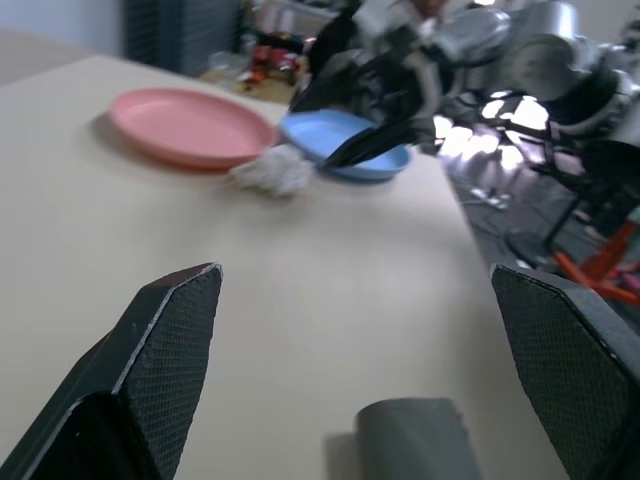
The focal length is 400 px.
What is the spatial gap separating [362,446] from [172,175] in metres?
0.319

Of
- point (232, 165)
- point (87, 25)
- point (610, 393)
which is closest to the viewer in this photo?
point (610, 393)

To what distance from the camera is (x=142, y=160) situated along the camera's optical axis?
1.364ft

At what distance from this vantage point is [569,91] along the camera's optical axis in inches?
13.21

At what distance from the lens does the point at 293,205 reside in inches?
16.59

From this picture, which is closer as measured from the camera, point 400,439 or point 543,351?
point 543,351

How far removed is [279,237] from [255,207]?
0.168 feet

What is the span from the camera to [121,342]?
0.063 m

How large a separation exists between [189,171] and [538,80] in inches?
13.61

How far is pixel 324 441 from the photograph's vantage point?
221 millimetres

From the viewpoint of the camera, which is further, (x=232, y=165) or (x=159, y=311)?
(x=232, y=165)

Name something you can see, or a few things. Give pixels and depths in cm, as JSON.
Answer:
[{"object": "crumpled white wad", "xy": [272, 169], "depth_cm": 42.2}]

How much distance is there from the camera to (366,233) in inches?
16.30

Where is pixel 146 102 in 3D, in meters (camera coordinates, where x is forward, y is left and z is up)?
(0.504, 0.220, 0.181)

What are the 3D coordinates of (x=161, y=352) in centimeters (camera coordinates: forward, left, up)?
(6.8, 2.7, -1.9)

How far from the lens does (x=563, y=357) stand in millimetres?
72

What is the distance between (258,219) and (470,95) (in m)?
0.234

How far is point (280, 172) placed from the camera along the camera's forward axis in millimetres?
425
